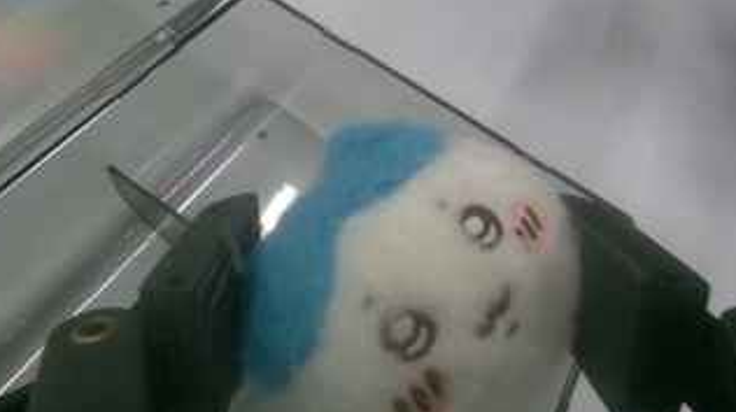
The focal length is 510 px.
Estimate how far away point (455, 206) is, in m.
0.070
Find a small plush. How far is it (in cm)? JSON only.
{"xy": [411, 299], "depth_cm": 6.3}
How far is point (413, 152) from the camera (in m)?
0.076
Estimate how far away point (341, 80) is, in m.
0.186
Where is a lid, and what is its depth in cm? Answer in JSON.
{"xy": [19, 15], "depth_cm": 17.5}
